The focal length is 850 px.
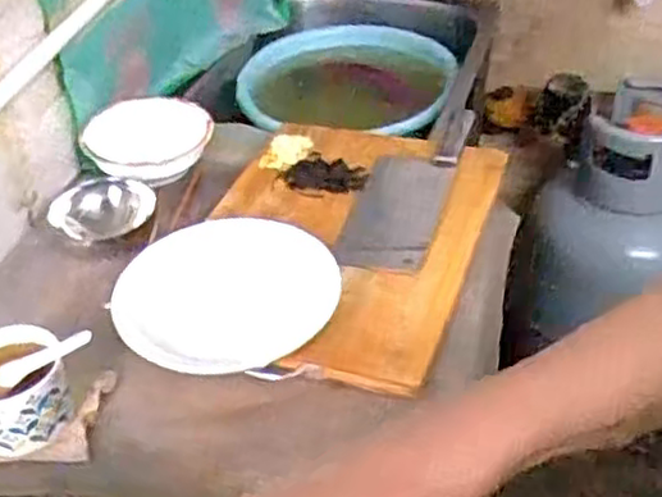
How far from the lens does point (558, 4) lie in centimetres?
153.9

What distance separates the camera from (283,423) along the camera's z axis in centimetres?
70.5

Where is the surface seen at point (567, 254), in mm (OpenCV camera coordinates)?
(390, 10, 1432)

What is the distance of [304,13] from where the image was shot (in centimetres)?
143.2

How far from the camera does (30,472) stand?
67.8 centimetres

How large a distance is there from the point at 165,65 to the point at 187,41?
0.181ft

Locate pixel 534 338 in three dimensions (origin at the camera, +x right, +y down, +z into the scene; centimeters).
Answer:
(34.3, 15.2, 146.2)

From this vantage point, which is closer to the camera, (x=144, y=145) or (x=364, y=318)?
(x=364, y=318)

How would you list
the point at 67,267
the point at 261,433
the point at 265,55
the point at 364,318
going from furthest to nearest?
the point at 265,55 → the point at 67,267 → the point at 364,318 → the point at 261,433

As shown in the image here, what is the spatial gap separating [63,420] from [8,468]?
0.184 ft

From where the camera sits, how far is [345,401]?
725mm

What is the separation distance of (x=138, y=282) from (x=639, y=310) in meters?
0.508

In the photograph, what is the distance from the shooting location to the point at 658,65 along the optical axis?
163.8cm

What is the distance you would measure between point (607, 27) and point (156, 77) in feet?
2.935

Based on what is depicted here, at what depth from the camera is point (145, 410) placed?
728 millimetres

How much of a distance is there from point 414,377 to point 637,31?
1.095 metres

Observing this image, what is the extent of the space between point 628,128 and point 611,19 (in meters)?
0.306

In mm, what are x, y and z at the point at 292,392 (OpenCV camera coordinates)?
(-33, 123, 731)

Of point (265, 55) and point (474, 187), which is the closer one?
point (474, 187)

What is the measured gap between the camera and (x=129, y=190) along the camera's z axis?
909 mm

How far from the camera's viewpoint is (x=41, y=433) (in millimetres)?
691

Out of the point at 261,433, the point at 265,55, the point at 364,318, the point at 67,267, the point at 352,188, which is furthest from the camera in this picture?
the point at 265,55
